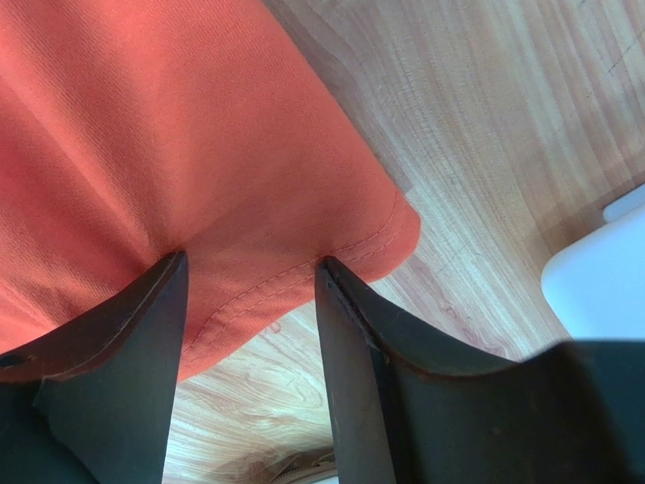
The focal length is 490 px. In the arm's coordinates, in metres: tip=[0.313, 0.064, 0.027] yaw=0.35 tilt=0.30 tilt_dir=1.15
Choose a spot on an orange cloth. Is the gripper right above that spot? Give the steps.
Orange cloth: pixel (55, 112)
Going straight down, the gripper lands at: (244, 248)
Error right in the picture ≈ -0.044 m
Error up in the picture ≈ 0.051 m
Picture right, in the arm's axes = (cos(yaw), sin(yaw)) = (cos(0.35), sin(0.35)) = (0.939, 0.343)
Picture up, in the arm's axes = (-sin(yaw), cos(yaw)) = (-0.343, 0.939)
Move = error right · picture right + error up · picture up = -0.044 · (0.939, 0.343) + 0.051 · (-0.343, 0.939) = (-0.059, 0.033) m
Goal = tip + move = (0.313, 0.064) + (-0.059, 0.033) = (0.254, 0.097) m
Length of the move = √((-0.059)² + 0.033²) = 0.068 m
Lined up (within 0.02 m)? 0.068 ≥ 0.02, so no
